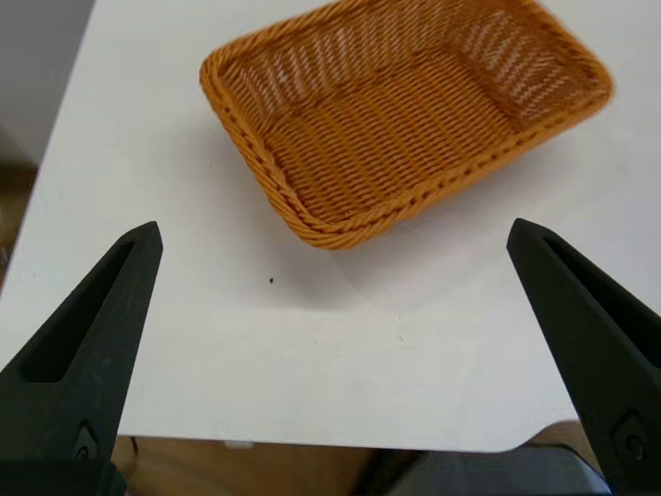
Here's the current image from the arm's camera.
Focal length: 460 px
At what distance from the camera does pixel (284, 342) appear? Use cm. Leave out the unit.
=> 36.1
Need depth of pixel (604, 451) from the camera. Use cm. Leave out the unit.
=> 8.7
depth from camera for pixel (560, 191)
Use cm. Leave out the unit.
=> 43.7
How much depth separates pixel (461, 176) from pixel (126, 50)? Use cm. Leave out the unit.
=> 14.5
Give the depth of pixel (160, 203) relative to the camera. Use cm. Leave out the unit.
=> 40.3
